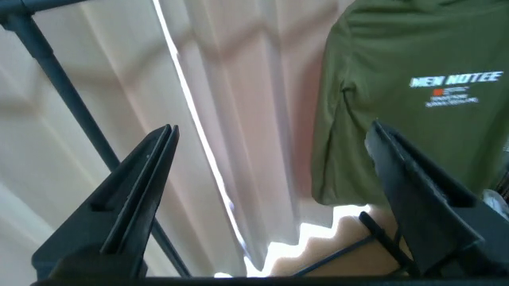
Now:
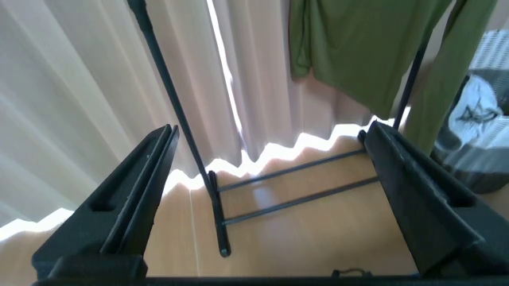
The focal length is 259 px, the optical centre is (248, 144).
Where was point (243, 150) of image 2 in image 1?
[247, 259]
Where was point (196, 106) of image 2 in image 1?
[191, 229]
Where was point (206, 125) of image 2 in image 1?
[203, 242]
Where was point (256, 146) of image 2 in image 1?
[258, 249]
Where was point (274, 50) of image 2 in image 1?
[271, 167]
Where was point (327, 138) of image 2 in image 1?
[330, 226]
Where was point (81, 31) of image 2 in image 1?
[58, 196]
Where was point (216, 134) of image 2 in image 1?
[216, 249]
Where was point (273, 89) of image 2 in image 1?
[272, 198]
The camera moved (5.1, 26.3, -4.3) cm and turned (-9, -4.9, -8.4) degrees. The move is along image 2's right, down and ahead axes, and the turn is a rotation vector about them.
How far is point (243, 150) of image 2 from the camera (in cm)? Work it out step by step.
In image 1: (247, 259)
Lens distortion: small
Without the rotation = (247, 259) rotated by (9, 4.9, 8.4) degrees = (256, 214)
Parallax in y = 214 - 150 = 64 px
Pixels from centre = 214 - 144 = 70 px
Depth = (focal length * move down - pixels from centre * move ahead) / parallax = (259 * 26.3 - 70 * (-4.3)) / 64 = (6811.7 - (-301)) / 64 = 7112.7 / 64 = 111.1 cm
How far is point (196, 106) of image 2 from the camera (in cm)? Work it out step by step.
In image 1: (191, 229)
Lens distortion: small
Without the rotation = (191, 229) rotated by (9, 4.9, 8.4) degrees = (207, 178)
Parallax in y = 178 - 106 = 72 px
Pixels from centre = 178 - 144 = 34 px
Depth = (focal length * move down - pixels from centre * move ahead) / parallax = (259 * 26.3 - 34 * (-4.3)) / 72 = (6811.7 - (-146.2)) / 72 = 6957.9 / 72 = 96.6 cm
